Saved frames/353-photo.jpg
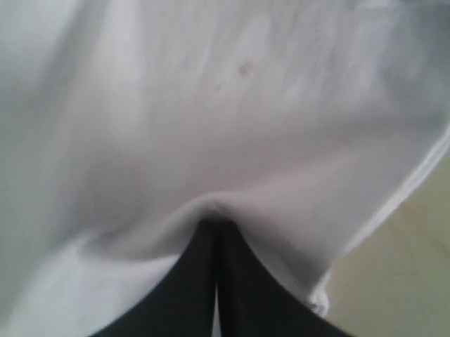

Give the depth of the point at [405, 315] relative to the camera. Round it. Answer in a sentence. It's 11 cm away.
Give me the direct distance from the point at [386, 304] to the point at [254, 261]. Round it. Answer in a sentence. The distance is about 5 cm.
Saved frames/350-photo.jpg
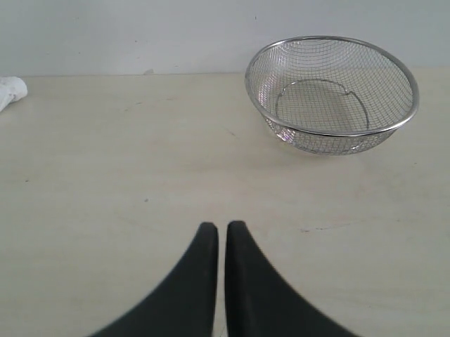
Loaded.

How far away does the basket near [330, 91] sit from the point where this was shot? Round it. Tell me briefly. Depth: 57 cm.
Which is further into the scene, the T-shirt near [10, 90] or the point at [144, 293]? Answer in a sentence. The T-shirt near [10, 90], it's more distant.
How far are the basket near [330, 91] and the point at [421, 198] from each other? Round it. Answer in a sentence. They're about 25 cm apart.
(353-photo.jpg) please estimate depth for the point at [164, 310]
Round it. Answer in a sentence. I'd say 7 cm.
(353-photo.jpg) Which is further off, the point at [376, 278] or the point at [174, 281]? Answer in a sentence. It would be the point at [376, 278].
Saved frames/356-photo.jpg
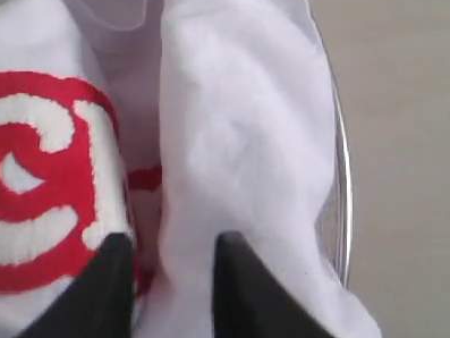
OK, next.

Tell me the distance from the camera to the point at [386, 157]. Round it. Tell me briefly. Approximately 32 cm.
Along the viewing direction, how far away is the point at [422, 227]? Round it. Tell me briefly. About 31 cm from the camera.
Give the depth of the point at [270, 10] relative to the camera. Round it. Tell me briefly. About 24 cm.
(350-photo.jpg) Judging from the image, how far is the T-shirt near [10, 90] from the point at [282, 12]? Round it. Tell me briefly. Close to 48 cm.
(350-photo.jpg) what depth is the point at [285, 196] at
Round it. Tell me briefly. Approximately 38 cm.
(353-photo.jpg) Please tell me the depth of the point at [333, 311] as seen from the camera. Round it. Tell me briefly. Around 11 cm.
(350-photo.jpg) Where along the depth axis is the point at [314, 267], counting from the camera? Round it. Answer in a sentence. It's 31 cm away.
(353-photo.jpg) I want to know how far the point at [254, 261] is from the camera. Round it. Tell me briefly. About 9 cm from the camera.
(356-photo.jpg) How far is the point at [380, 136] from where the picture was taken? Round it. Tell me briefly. Estimated at 32 cm.
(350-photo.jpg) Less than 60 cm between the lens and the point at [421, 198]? yes
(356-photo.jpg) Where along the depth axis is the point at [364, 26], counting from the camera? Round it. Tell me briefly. 34 cm.
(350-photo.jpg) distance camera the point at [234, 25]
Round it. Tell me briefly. Looks like 61 cm.
